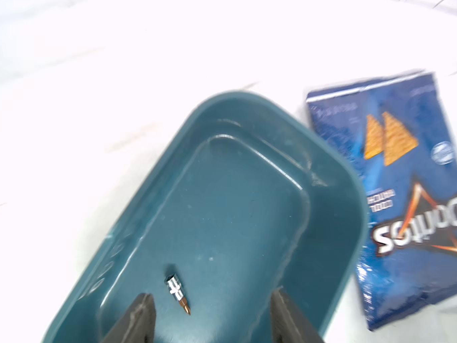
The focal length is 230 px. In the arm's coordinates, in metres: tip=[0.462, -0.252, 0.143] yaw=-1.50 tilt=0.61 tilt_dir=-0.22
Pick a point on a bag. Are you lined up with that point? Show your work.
Bag: pixel (416, 194)
Where the gripper would land, going straight down: (176, 244)
Offset right in the picture ≈ 0.251 m
Offset up in the picture ≈ 0.043 m
Picture right, in the arm's axes = (cos(yaw), sin(yaw)) = (cos(-1.50), sin(-1.50)) = (0.071, -0.997)
Picture up, in the arm's axes = (-sin(yaw), cos(yaw)) = (0.997, 0.071)
Move = offset right * picture right + offset up * picture up = 0.251 * (0.071, -0.997) + 0.043 * (0.997, 0.071) = (0.061, -0.247) m
Goal = tip + move = (0.462, -0.252) + (0.061, -0.247) = (0.523, -0.499) m
Distance to move = sqrt(0.061^2 + (-0.247)^2) = 0.254 m
Lined up (within 0.02 m)? 0.254 >= 0.02, so no
